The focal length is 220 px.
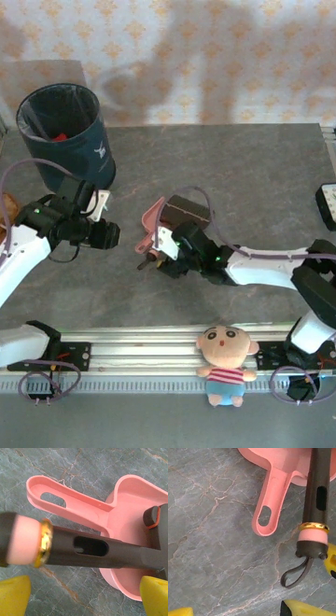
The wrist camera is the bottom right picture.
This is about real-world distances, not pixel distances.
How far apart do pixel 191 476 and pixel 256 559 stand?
4.86 inches

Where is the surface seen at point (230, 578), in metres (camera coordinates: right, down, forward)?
(-0.026, 0.055, 0.253)

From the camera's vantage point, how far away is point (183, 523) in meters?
0.235

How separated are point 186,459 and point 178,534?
0.085m

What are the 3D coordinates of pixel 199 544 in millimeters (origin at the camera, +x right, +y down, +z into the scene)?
(-60, 15, 241)

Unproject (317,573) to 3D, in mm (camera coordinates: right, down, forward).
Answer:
(85, 55, 289)

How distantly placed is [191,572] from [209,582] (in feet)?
0.079

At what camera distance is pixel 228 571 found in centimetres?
25.2

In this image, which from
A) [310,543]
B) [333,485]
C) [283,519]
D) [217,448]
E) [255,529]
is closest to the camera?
[310,543]

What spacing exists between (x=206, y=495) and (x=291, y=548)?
123mm

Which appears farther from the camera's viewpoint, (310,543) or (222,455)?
(222,455)

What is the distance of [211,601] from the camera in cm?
24.7

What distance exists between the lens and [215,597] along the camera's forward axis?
0.248m

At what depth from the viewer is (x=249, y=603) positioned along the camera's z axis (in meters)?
0.261

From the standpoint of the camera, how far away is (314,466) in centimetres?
22.4

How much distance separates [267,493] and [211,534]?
0.257 feet

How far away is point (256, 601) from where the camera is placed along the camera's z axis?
0.264 m

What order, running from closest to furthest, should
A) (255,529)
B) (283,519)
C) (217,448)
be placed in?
(255,529) < (217,448) < (283,519)

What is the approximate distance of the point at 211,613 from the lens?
0.247 meters

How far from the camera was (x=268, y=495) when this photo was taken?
229mm

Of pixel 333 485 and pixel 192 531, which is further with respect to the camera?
pixel 333 485

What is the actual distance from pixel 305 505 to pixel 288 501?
59mm

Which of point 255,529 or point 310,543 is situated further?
point 255,529
